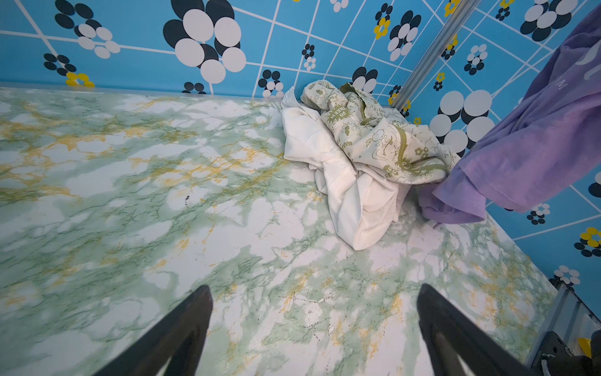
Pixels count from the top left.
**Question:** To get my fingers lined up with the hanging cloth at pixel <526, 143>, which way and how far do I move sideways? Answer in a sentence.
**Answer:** Lining my fingers up with the hanging cloth at pixel <526, 143> takes a sideways move of 0.309m right.

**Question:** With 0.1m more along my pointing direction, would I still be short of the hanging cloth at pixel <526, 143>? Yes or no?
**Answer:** yes

